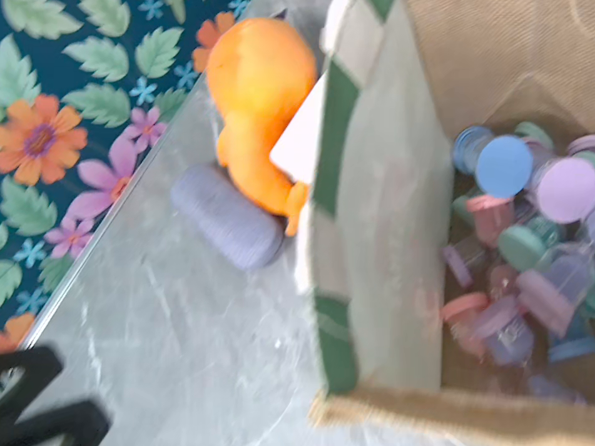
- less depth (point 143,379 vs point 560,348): Point 560,348.
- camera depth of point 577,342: 27.6 cm.
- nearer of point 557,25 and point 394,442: Point 557,25.
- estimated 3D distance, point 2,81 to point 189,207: 23.7 cm.
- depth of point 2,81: 56.2 cm.
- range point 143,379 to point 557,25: 50.5 cm.
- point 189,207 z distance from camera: 51.6 cm.
